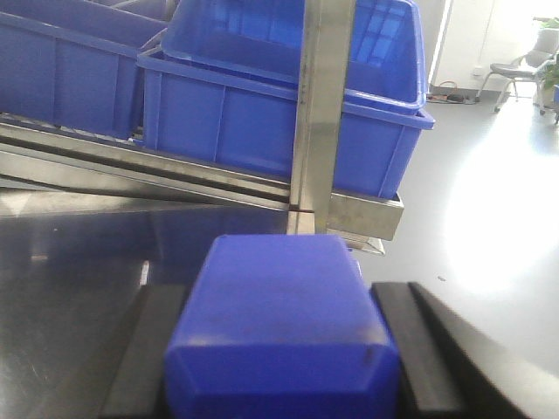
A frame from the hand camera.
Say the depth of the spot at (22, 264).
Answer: 20.2 inches
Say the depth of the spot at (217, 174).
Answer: 28.7 inches
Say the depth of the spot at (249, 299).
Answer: 3.5 inches
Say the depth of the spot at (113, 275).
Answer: 20.2 inches
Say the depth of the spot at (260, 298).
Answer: 3.5 inches
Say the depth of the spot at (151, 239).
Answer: 23.2 inches
